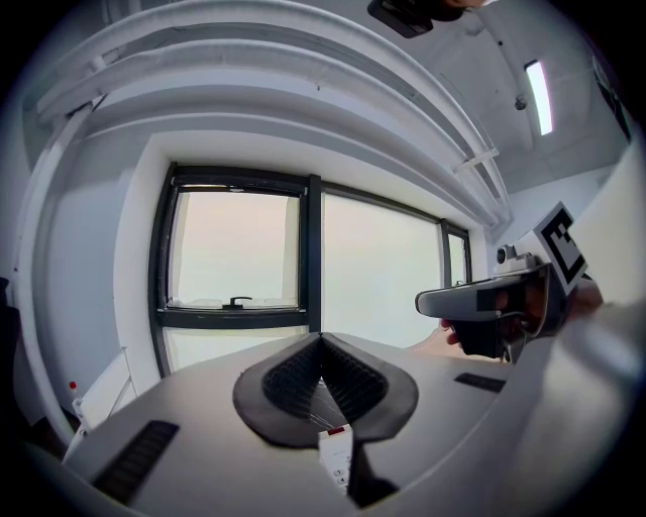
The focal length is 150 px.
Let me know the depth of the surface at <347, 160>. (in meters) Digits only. 0.754
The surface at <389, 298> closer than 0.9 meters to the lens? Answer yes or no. no
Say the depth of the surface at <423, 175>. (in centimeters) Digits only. 100.8
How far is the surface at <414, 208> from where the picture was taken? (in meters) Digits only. 1.314
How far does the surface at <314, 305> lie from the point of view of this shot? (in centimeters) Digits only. 84.2
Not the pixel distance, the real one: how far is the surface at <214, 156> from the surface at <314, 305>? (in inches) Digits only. 40.5
